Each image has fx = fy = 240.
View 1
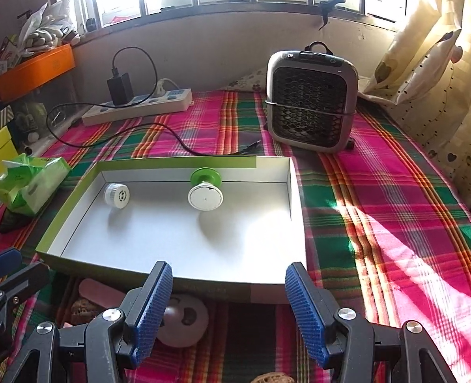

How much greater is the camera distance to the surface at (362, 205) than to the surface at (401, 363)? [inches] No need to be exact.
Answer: By about 8 in.
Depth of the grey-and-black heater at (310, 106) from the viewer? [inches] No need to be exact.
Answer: It's about 11 in away.
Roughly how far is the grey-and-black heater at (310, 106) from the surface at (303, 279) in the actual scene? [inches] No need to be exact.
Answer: It's about 10 in.
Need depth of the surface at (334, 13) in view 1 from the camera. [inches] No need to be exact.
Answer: 17 in or so.
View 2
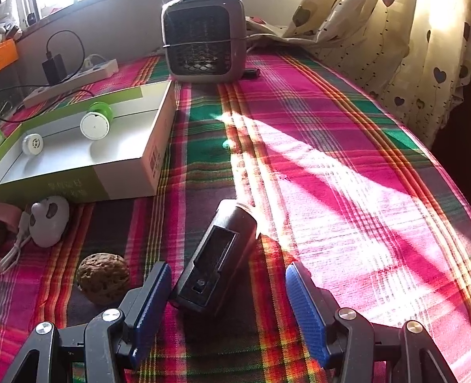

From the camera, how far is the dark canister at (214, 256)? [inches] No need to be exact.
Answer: Around 4 in.
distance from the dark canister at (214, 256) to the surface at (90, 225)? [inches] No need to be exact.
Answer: roughly 4 in
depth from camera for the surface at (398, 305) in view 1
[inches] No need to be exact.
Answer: Estimated at 6 in.
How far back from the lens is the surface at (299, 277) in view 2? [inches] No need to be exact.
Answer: I'd say 4 in.
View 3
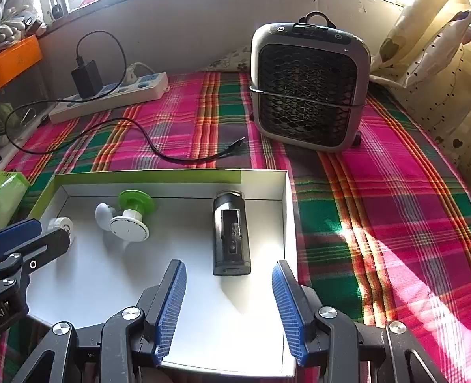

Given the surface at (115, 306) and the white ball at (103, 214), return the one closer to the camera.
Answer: That would be the surface at (115, 306).
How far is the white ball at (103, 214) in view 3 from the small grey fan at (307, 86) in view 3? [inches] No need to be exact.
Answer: Close to 9 in.
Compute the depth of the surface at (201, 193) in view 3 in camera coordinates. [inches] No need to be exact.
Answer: Estimated at 8 in.
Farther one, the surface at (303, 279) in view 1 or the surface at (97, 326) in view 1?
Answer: Probably the surface at (303, 279) in view 1.
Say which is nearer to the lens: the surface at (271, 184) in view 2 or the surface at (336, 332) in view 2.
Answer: The surface at (336, 332) in view 2 is closer to the camera.
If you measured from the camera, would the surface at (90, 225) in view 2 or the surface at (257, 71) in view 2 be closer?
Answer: The surface at (90, 225) in view 2, I think.
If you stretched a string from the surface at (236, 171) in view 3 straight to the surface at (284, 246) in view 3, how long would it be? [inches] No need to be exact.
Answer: I'd say 3 in.
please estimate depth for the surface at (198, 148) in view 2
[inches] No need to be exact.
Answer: The depth is 8 in.
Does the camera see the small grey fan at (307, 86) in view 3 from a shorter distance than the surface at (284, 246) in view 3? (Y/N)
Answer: N
